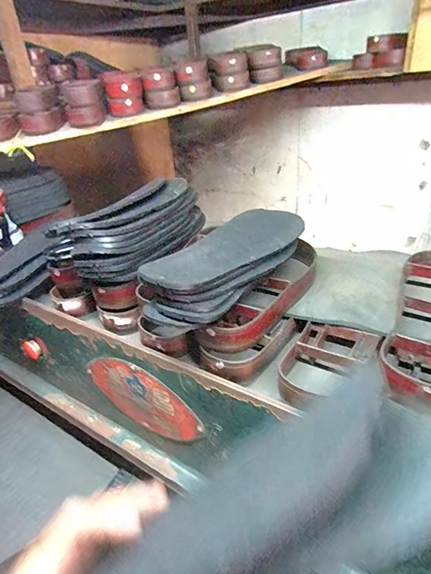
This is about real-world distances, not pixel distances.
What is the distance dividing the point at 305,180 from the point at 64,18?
1.029 meters

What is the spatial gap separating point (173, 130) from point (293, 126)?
61.0 cm

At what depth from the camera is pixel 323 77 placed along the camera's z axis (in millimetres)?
1061

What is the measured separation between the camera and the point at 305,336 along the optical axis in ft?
1.612

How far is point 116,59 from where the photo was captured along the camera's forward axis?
1592 mm

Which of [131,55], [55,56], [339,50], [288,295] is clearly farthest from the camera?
[131,55]

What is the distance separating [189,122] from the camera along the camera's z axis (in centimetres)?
172.2

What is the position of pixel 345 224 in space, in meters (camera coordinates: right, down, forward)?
(0.553, -0.266, 1.572)

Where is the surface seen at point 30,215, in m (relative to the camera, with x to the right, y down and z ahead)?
(-0.461, -0.179, 0.917)

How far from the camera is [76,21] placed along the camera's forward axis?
3.916 ft

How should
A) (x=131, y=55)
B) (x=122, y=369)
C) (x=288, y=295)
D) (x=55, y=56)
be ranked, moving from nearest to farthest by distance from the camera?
1. (x=288, y=295)
2. (x=122, y=369)
3. (x=55, y=56)
4. (x=131, y=55)

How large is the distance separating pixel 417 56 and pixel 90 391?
107.8 cm

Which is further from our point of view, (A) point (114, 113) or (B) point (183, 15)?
(B) point (183, 15)

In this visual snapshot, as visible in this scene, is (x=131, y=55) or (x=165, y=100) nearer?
(x=165, y=100)

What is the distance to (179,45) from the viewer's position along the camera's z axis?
1.544m

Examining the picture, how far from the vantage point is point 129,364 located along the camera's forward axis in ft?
1.781

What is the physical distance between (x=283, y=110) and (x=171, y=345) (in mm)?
1271

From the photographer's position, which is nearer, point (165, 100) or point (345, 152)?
point (165, 100)

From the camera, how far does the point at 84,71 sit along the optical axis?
1185 millimetres

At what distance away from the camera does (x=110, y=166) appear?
1781 mm

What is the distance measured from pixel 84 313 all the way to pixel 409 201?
1270 millimetres

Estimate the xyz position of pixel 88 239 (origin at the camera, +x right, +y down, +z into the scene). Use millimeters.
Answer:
(-178, -67, 515)

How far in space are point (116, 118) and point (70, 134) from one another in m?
0.115
